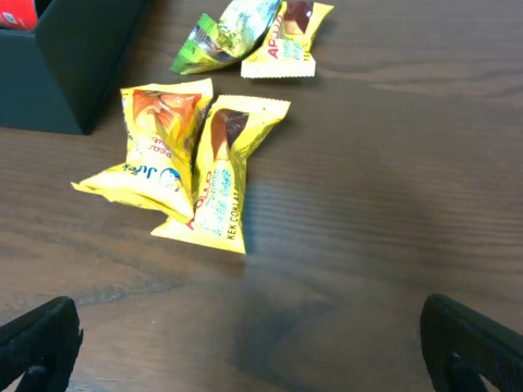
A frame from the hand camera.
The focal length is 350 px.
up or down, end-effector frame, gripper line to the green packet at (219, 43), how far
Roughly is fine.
In the tool frame, the up-or-down offset from the tool line to the green packet at (219, 43) is 65 mm up.
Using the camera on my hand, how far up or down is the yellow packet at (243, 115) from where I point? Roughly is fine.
The up/down move of the end effector in its own frame that lines it up with the yellow packet at (243, 115) is 24 mm up.
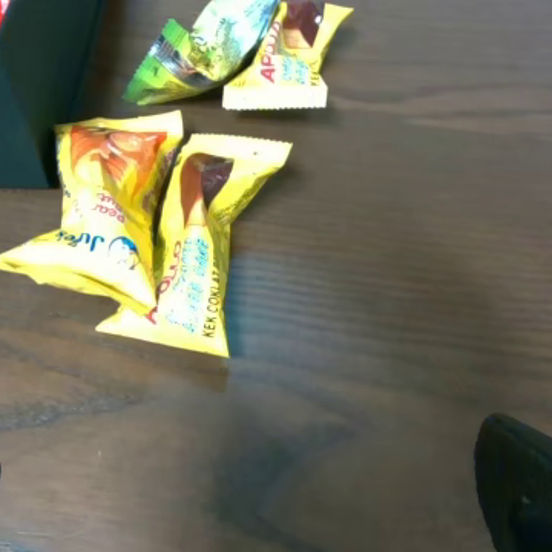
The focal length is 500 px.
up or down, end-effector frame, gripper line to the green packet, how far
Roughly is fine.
In the tool frame, the up-or-down offset from the tool line to the green packet is 66 mm up.
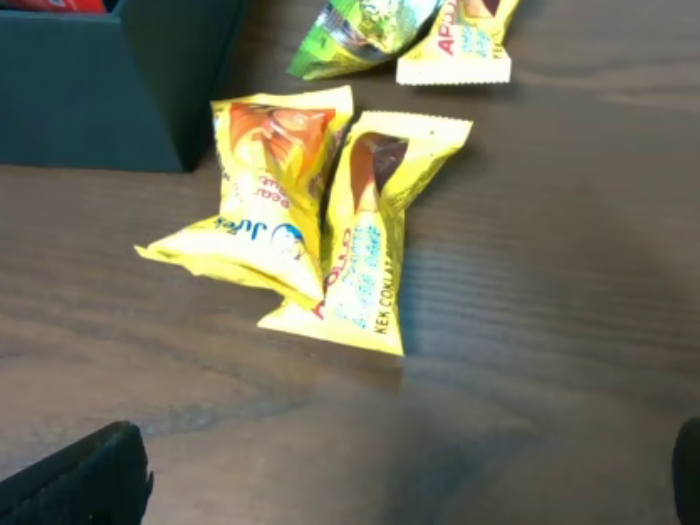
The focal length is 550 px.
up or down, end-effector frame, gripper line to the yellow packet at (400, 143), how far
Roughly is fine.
In the tool frame, the up-or-down offset from the tool line to the yellow packet at (400, 143) is 24 mm up.
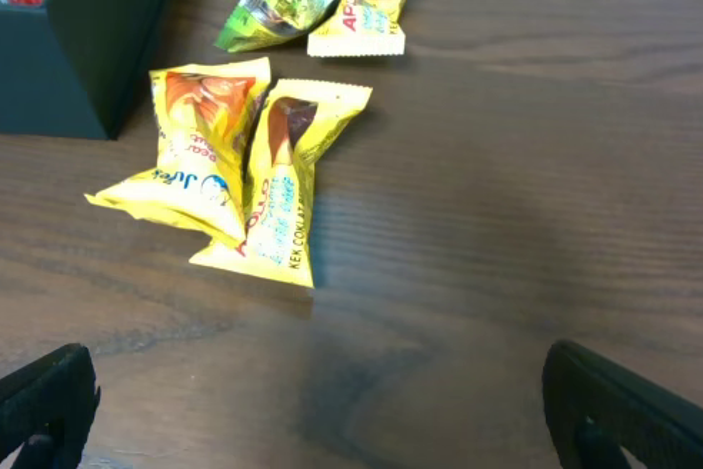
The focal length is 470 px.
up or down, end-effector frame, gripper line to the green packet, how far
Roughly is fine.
In the tool frame, the up-or-down offset from the tool line to the green packet is 66 mm up.
